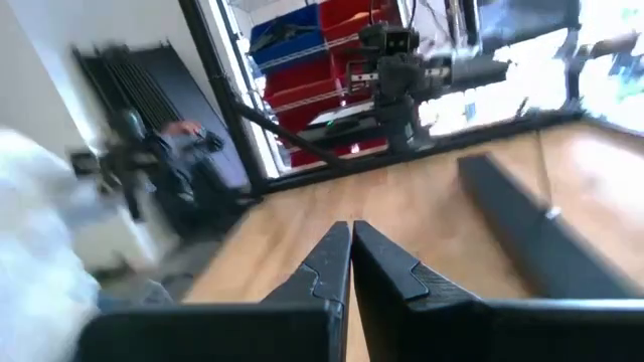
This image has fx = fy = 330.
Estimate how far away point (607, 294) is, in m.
0.253
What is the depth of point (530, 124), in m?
0.685
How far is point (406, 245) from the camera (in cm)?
43.1
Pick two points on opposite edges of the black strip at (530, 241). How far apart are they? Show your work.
Actual size ~ 6.1 cm
Opposite edges: (513, 258), (555, 218)
Size in the image = sqrt((555 - 513)**2 + (258 - 218)**2) = 58 px
